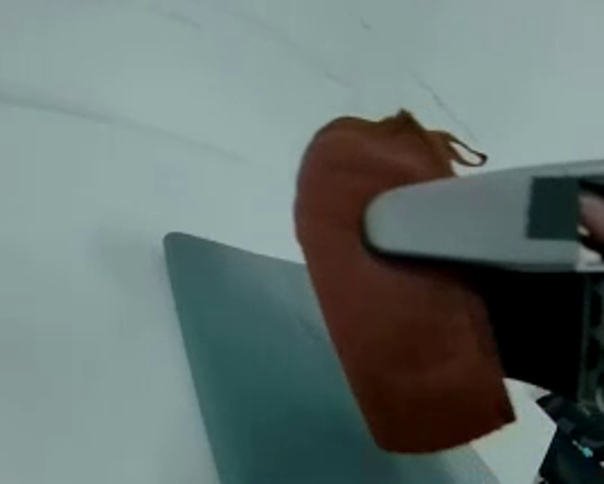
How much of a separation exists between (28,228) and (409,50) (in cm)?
71.4

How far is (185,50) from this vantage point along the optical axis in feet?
1.561

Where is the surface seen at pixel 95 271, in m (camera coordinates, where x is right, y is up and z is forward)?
(-0.122, -0.012, 0.188)

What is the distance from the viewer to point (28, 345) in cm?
12.6

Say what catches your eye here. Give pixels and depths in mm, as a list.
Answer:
- cloth (395, 302): 123 mm

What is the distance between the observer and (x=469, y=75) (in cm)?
77.6

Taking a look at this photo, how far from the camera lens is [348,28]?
0.580 metres

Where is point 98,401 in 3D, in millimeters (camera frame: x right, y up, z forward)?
(-88, -63, 122)

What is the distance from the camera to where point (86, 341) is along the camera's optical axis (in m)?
0.145

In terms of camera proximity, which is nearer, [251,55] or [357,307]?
[357,307]

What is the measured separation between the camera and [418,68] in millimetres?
698

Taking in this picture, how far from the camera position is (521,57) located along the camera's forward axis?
824mm

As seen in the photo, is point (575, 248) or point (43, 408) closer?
point (575, 248)

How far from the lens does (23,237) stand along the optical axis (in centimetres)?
17.9

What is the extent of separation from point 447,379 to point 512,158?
3.960 ft

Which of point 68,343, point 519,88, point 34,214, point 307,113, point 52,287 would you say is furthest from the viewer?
point 519,88

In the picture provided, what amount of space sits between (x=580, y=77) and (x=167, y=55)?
133.0 centimetres

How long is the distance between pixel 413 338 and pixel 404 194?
0.053 m
